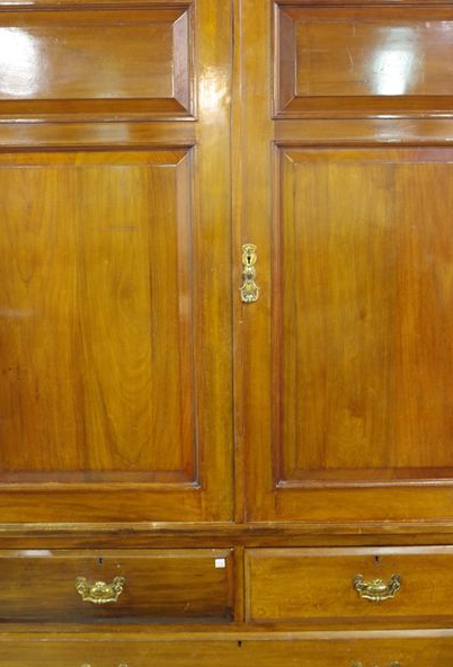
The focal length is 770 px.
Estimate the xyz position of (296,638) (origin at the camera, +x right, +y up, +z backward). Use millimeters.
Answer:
(151, -655, -1614)

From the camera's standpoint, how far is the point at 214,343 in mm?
1580

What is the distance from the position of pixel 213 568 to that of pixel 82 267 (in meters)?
0.69

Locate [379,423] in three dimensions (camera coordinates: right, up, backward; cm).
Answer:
(32, -19, -159)

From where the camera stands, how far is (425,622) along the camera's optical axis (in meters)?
1.61

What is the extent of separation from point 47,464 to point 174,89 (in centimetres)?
81

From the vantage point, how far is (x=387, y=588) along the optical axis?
1.60 m

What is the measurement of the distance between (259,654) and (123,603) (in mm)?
313

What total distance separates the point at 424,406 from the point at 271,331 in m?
0.36

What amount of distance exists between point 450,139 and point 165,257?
24.2 inches

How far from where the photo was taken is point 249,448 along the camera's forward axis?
5.23 feet

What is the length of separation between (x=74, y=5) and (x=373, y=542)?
1248 millimetres

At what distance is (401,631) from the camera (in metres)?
1.61

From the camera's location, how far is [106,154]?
156 cm

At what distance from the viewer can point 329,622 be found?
1615 mm

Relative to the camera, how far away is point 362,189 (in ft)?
5.09

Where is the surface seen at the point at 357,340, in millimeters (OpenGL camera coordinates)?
(271, -16, -1580)

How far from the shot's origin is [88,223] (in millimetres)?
1570
